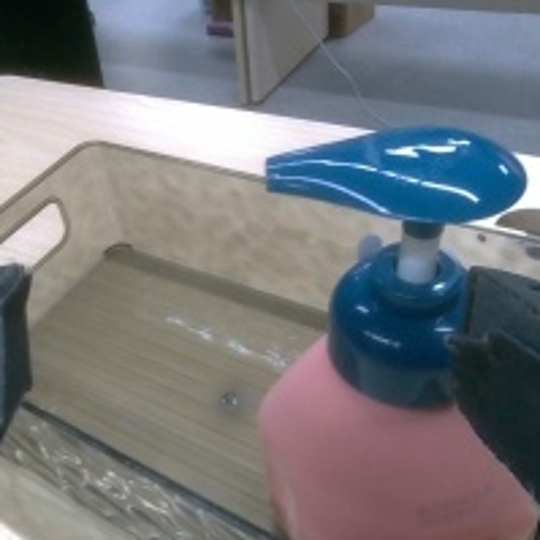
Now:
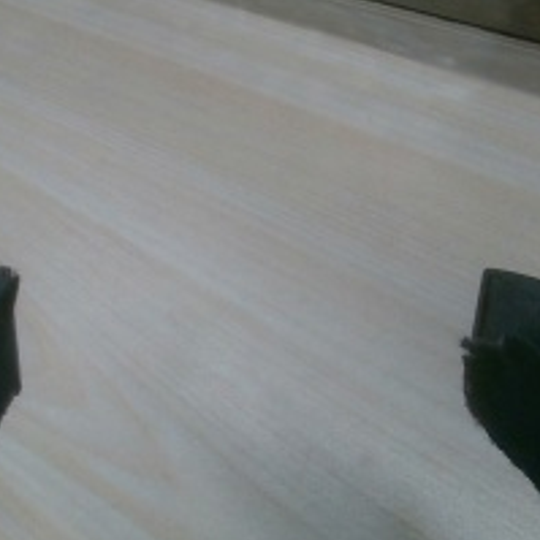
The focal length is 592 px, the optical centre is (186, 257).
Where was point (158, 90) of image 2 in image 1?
out of view
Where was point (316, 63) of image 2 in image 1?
out of view
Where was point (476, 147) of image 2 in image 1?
out of view
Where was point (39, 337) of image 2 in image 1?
out of view
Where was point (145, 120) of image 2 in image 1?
out of view
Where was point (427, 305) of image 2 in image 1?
out of view
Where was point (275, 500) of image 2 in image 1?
out of view
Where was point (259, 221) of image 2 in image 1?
out of view
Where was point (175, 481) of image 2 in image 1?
out of view
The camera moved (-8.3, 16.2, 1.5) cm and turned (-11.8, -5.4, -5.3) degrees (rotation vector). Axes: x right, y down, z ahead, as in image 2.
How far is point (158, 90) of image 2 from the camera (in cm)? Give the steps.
In image 1: out of view, so can't triangulate
Depth by eye ≈ 23.2 cm
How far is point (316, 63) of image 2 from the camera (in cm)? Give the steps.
In image 1: out of view, so can't triangulate
Depth by eye ≈ 22.7 cm
